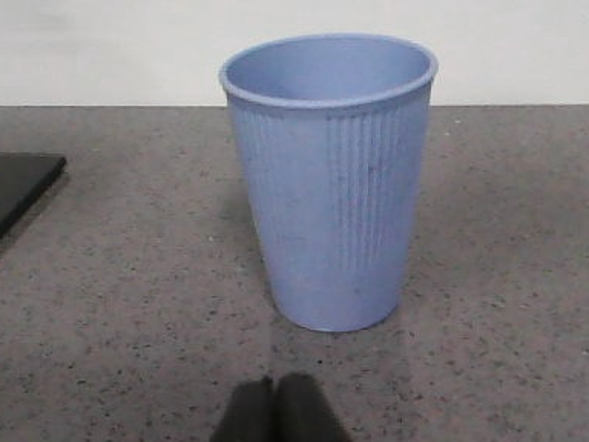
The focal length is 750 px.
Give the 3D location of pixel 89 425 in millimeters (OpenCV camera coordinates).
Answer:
(-75, 75, 275)

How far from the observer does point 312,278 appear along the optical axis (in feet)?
0.973

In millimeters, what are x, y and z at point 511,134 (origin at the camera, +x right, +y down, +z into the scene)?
(137, -55, 481)

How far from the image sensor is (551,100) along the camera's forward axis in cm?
52.4

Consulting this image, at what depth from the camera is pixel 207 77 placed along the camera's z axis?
1.827 feet

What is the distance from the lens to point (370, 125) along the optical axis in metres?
0.255

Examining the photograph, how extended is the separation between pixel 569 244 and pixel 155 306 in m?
0.200

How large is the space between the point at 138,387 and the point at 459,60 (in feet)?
1.103

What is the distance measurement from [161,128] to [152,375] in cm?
26.0

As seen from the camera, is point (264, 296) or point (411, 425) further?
point (264, 296)

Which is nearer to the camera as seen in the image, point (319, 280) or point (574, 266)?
point (319, 280)

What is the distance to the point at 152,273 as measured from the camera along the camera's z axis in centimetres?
36.3

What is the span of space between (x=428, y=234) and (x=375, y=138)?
0.134 m

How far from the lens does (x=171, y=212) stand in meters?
0.418

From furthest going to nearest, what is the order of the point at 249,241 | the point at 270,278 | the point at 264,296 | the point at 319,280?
the point at 249,241, the point at 264,296, the point at 270,278, the point at 319,280

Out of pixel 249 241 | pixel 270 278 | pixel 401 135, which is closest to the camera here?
pixel 401 135

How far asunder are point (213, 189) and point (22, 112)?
21.2 cm

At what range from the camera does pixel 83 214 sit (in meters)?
0.423

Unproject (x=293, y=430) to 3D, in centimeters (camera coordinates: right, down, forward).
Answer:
(0.0, 2.6, 9.4)

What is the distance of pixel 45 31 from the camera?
553mm

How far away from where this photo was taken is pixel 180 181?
45.3 centimetres

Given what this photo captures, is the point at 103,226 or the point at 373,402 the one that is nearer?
the point at 373,402

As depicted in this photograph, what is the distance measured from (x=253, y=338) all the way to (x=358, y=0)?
0.285 m
